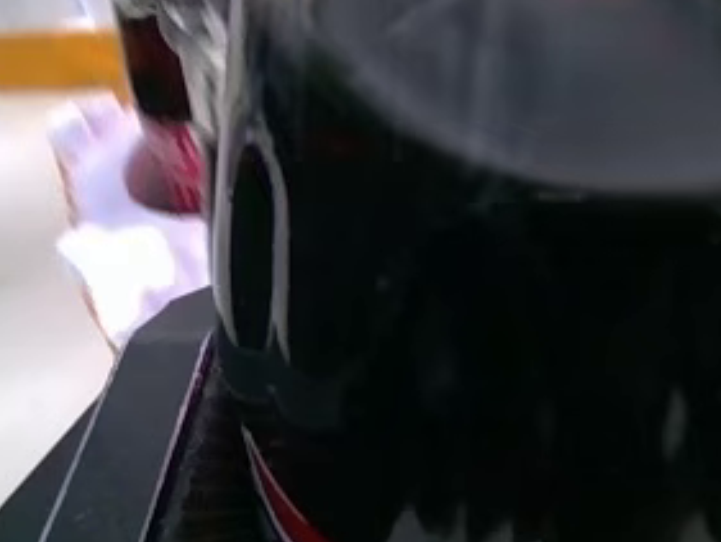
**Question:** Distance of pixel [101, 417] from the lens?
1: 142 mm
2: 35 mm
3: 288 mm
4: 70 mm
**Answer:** 4

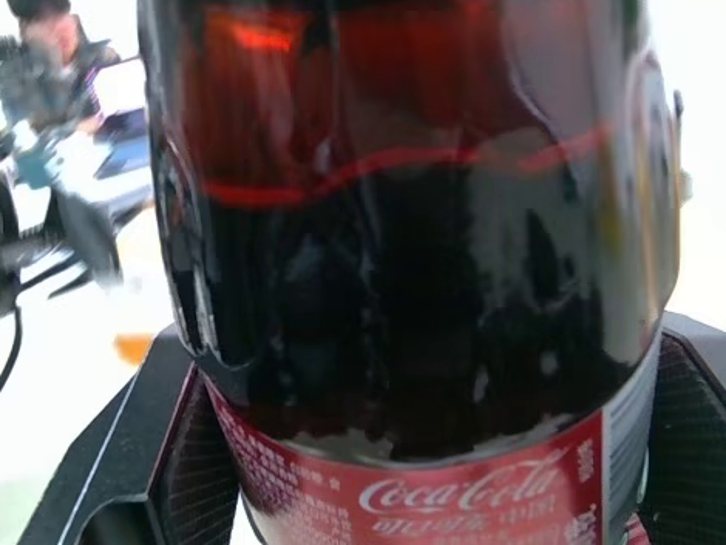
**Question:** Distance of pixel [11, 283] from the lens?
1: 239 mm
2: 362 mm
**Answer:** 1

